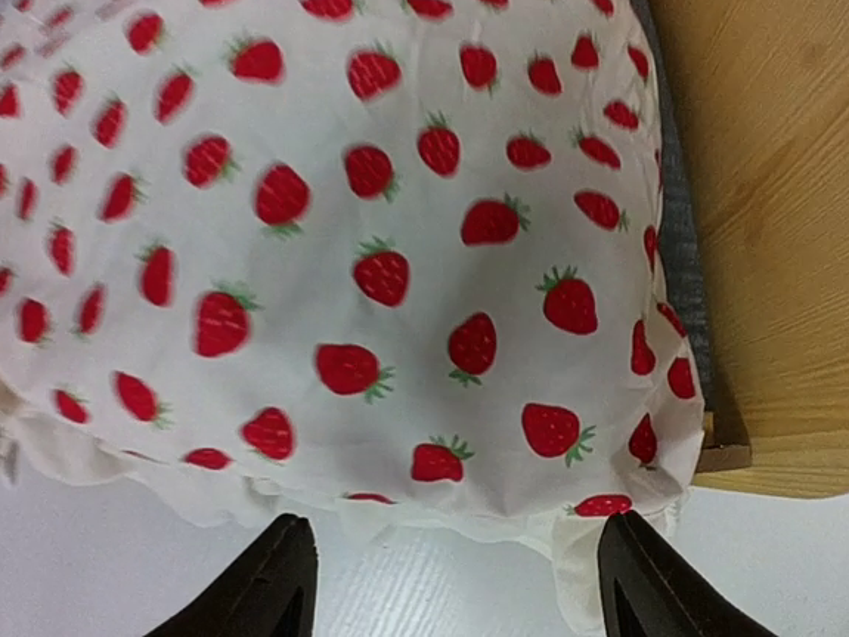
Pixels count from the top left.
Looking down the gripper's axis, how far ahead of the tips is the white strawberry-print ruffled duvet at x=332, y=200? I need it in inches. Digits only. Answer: 3.0
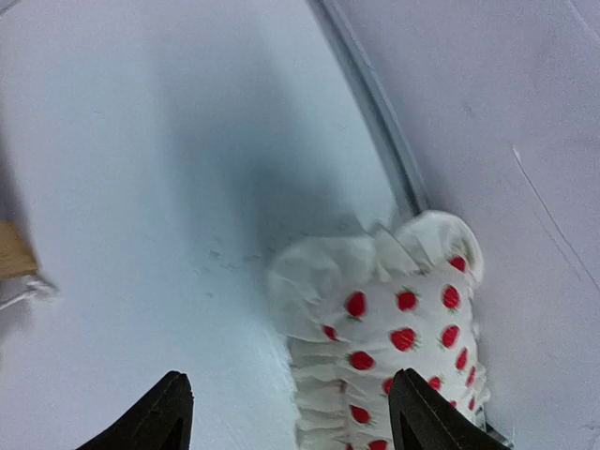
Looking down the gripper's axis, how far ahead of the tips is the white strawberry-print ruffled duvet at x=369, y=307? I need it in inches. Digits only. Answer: 4.0
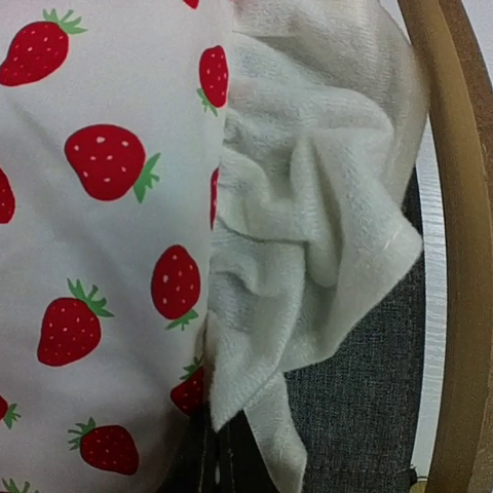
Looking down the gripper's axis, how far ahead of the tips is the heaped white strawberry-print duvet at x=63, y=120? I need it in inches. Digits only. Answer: 0.8
